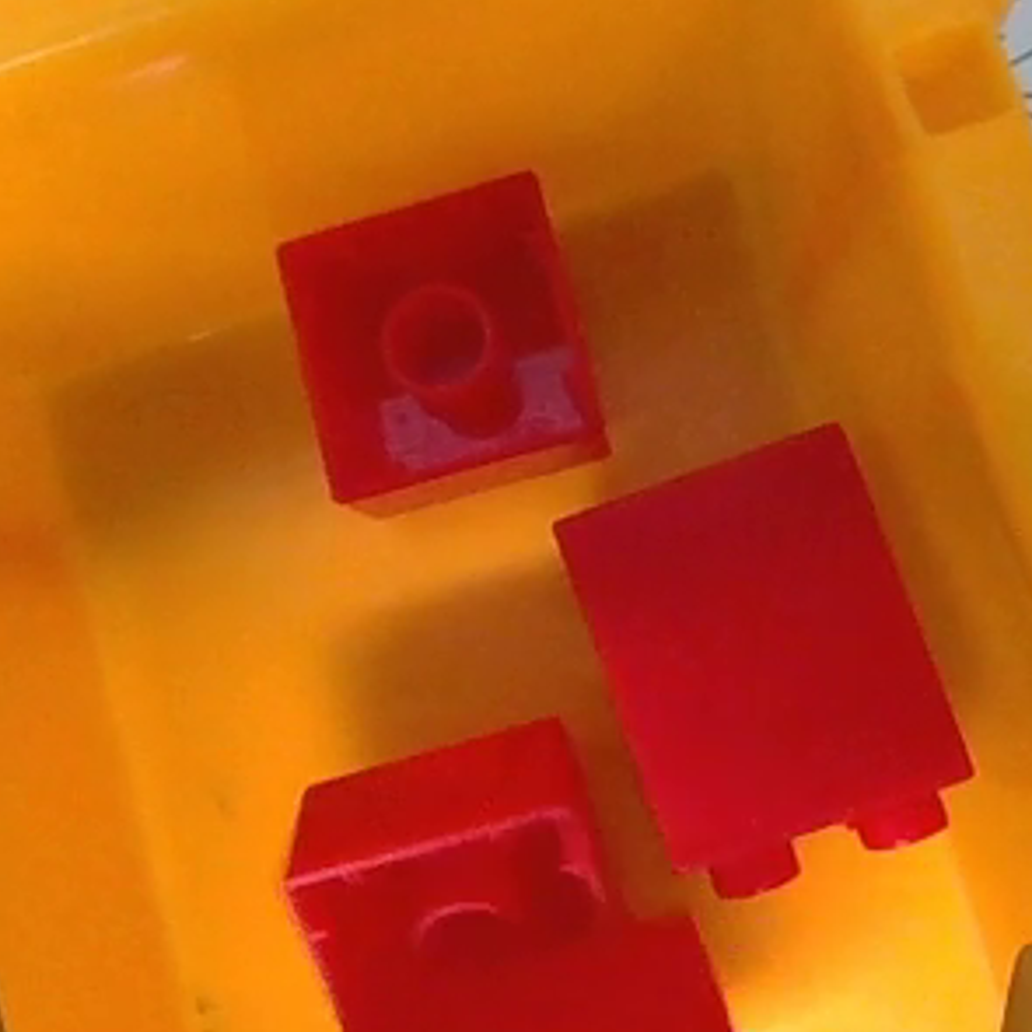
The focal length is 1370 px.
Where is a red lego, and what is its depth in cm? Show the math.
Pixel: (774, 687)
Endpoints: (700, 469), (823, 823)
Size in the image = √((823 - 700)² + (823 - 469)²) = 375 px
Physical size ≈ 3.8 cm
Distance from the camera = focal length × physical size / size in the image = 1370 × 3.8 / 375 = 13.9 cm
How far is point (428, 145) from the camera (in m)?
0.14
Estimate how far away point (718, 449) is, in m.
0.17
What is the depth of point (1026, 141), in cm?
9.9
